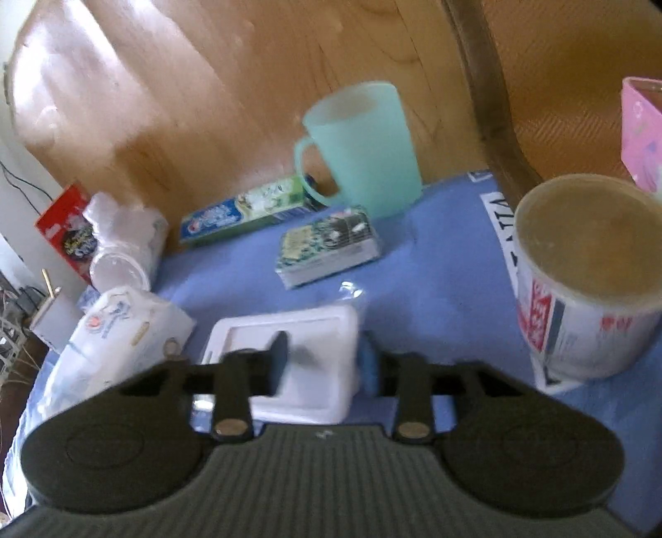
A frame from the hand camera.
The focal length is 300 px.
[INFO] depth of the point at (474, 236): 7.5 in
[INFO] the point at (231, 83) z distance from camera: 11.8 in
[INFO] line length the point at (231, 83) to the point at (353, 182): 7.8 in
